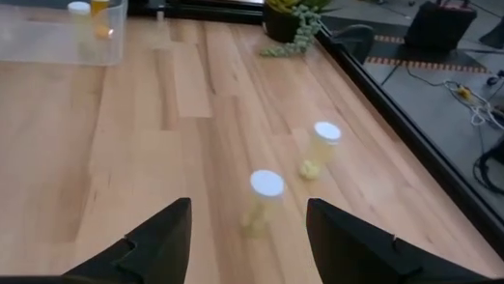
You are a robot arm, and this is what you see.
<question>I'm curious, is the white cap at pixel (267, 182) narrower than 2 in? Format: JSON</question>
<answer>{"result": true}</answer>
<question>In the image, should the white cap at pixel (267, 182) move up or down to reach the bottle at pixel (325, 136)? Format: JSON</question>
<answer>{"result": "up"}</answer>
